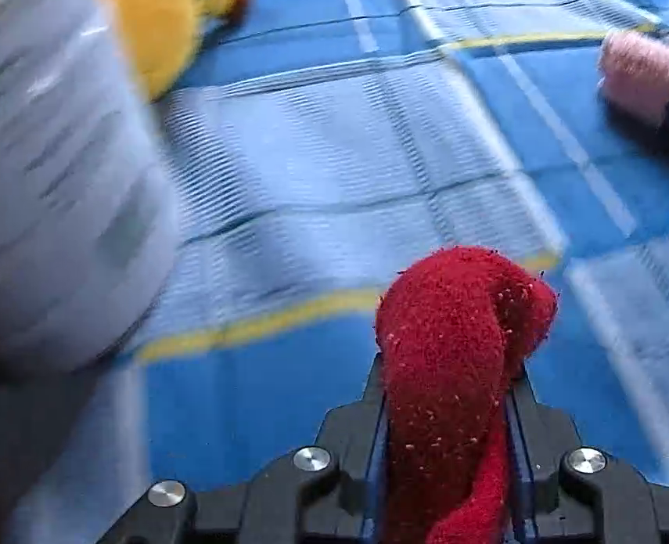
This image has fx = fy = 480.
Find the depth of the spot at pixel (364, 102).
Its depth is about 23.1 centimeters.
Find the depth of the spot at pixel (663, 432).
Its depth is about 12.5 centimeters.
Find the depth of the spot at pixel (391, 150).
Its depth is about 21.1 centimeters.
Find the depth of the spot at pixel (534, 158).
Its depth is about 20.0 centimeters.
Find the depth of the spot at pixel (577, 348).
Its depth is about 14.8 centimeters.
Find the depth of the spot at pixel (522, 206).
Its depth is about 18.5 centimeters.
